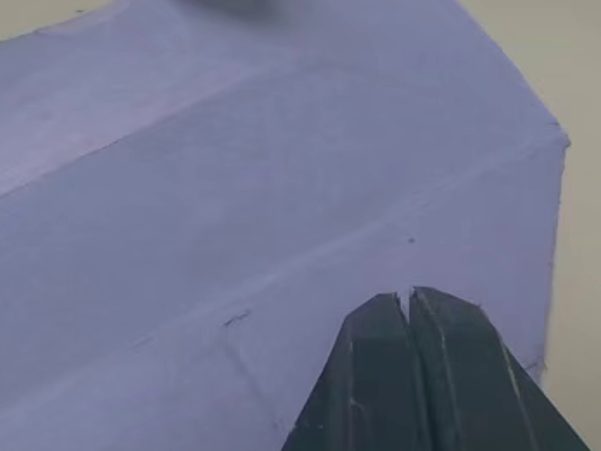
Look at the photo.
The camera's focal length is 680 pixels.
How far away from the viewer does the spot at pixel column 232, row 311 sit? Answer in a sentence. The estimated depth of the spot at pixel column 232, row 311 from the camera is 10.1 cm.
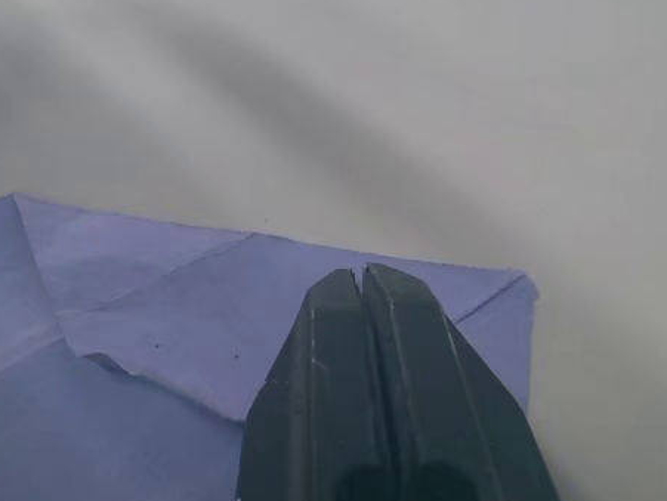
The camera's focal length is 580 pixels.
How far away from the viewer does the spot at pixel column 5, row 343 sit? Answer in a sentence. The estimated depth of the spot at pixel column 5, row 343 from the camera is 10.4 cm.
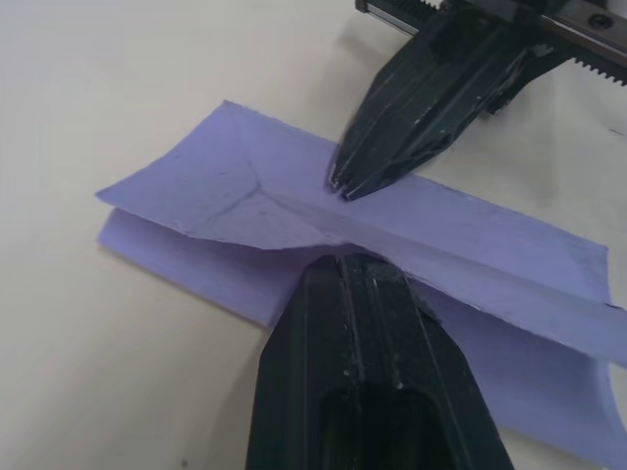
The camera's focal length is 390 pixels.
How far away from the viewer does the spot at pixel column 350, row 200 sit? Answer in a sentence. The estimated depth of the spot at pixel column 350, row 200 from the camera is 11.5 cm.
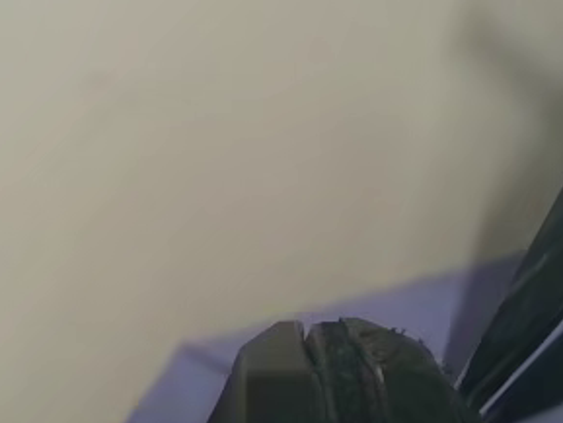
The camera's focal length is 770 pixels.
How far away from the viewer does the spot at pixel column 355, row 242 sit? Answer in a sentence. The estimated depth of the spot at pixel column 355, row 242 from the camera is 13.9 cm.
